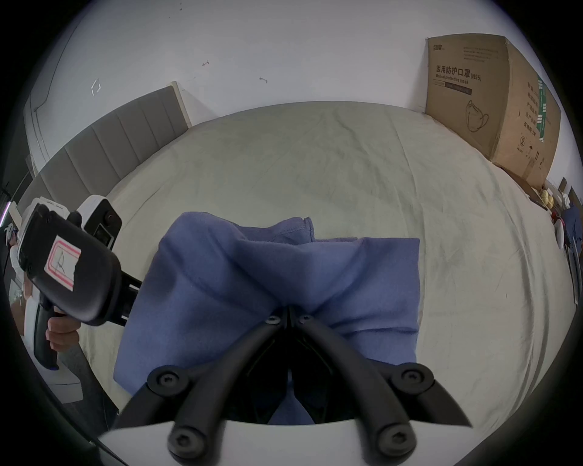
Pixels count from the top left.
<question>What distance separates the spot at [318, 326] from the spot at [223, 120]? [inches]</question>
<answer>The distance is about 38in.</answer>
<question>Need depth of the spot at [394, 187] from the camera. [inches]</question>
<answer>About 8in.</answer>
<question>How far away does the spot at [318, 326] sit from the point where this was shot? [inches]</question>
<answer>Depth: 3in.</answer>
